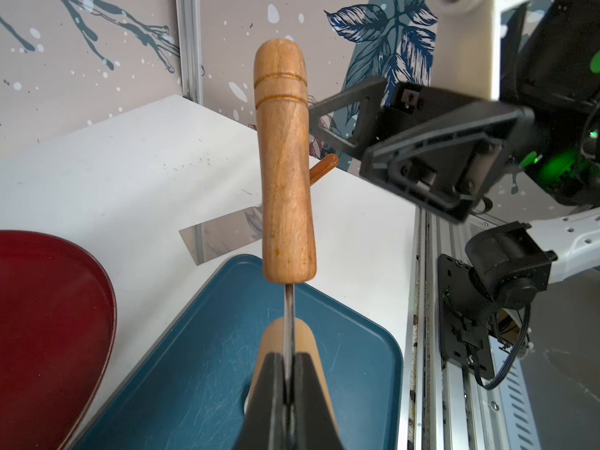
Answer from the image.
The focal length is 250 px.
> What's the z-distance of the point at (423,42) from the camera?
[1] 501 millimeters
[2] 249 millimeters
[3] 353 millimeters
1
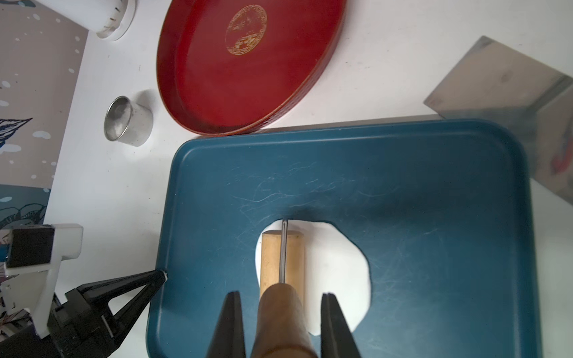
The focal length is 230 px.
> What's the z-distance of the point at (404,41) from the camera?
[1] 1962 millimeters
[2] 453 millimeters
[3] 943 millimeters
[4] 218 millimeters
4
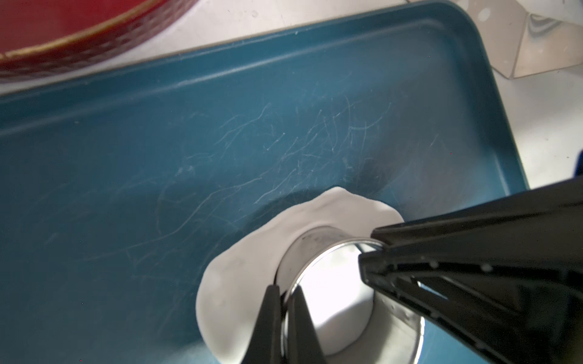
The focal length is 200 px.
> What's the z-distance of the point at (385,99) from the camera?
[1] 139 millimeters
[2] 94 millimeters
1
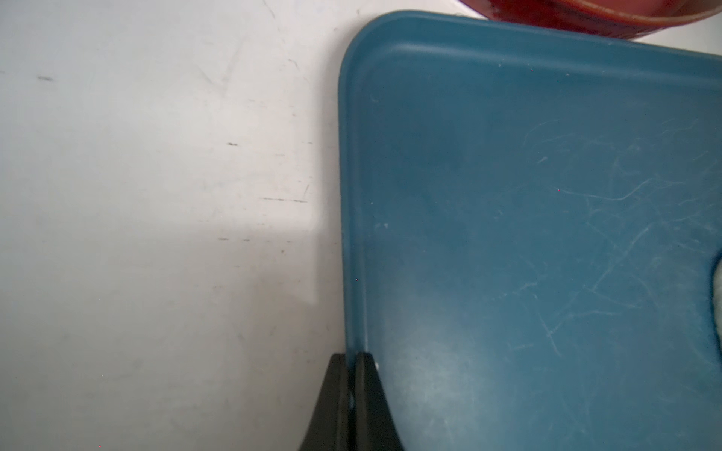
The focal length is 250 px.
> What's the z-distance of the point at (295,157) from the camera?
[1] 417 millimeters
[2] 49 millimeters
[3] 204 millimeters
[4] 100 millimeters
4
